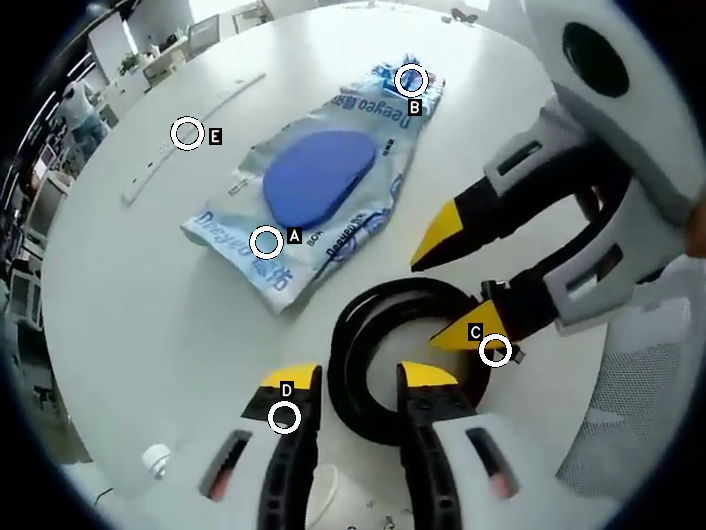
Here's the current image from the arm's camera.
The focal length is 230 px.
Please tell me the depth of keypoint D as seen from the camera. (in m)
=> 0.061 m
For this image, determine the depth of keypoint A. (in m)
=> 0.153 m
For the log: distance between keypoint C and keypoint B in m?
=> 0.307 m
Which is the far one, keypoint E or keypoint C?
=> keypoint E
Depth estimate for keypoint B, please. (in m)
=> 0.223 m
